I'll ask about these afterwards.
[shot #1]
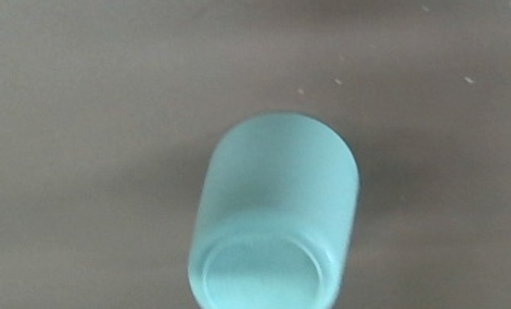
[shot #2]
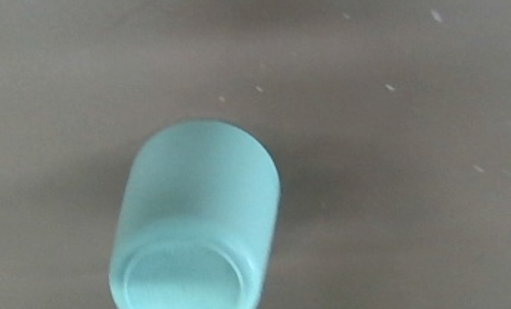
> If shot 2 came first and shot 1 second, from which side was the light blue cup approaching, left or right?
left
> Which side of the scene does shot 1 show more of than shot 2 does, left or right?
left
